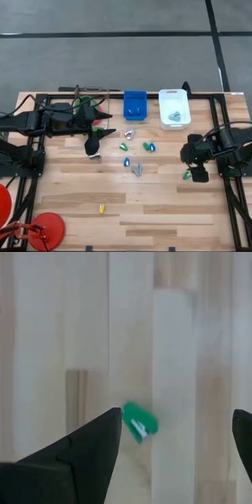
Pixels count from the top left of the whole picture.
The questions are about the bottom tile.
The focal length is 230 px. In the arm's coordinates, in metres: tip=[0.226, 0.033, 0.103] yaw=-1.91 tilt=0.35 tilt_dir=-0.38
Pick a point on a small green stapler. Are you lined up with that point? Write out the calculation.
Small green stapler: pixel (141, 422)
Spot straight below the gripper: (166, 396)
Offset right in the picture ~ -0.024 m
Offset up in the picture ~ -0.023 m
Picture right, in the arm's axes = (cos(yaw), sin(yaw)) = (cos(-1.91), sin(-1.91)) = (-0.333, -0.943)
Picture up, in the arm's axes = (-sin(yaw), cos(yaw)) = (0.943, -0.333)
Move = offset right * picture right + offset up * picture up = -0.024 * (-0.333, -0.943) + (-0.023) * (0.943, -0.333) = (-0.014, 0.030) m
New position = tip + move = (0.226, 0.033) + (-0.014, 0.030) = (0.212, 0.063) m
Length of the move = sqrt((-0.014)**2 + 0.030**2) = 0.033 m
Lined up (within 0.02 m)? 0.033 >= 0.02, so no
